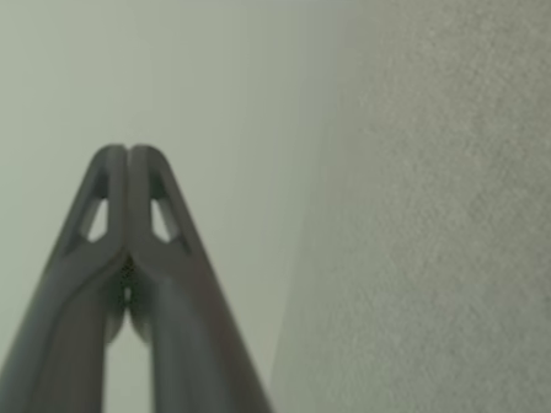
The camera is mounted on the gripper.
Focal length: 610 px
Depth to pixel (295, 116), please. 87.7 centimeters
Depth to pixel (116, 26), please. 74.1 centimeters
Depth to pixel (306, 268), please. 53.6 centimeters
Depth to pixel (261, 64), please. 81.6 centimeters
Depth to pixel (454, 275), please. 29.2 centimeters
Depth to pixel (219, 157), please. 90.1 centimeters
